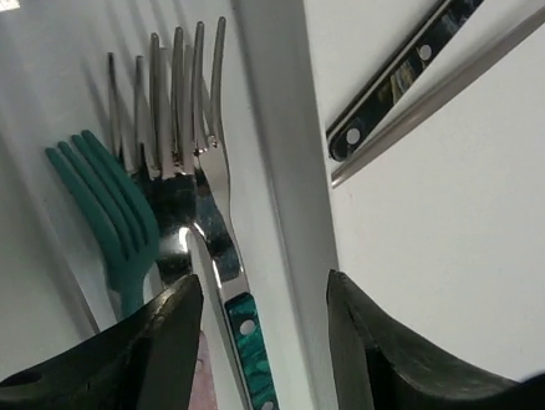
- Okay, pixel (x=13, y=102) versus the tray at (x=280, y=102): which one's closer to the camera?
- pixel (x=13, y=102)
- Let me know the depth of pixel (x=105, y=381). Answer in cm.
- 7.1 cm
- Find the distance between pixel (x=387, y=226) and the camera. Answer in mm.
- 233 mm
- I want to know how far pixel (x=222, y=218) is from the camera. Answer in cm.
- 16.9 cm
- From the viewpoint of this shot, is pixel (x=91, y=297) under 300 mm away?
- yes
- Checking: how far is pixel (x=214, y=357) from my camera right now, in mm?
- 195 mm
